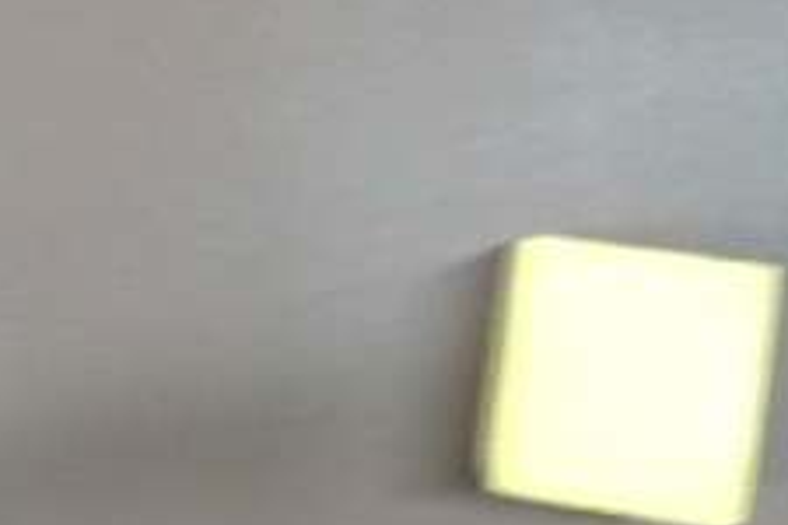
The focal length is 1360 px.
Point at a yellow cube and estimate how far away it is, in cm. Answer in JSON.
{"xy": [628, 369], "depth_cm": 31.7}
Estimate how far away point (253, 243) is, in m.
0.386
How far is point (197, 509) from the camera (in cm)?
39.0
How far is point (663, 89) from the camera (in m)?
0.373
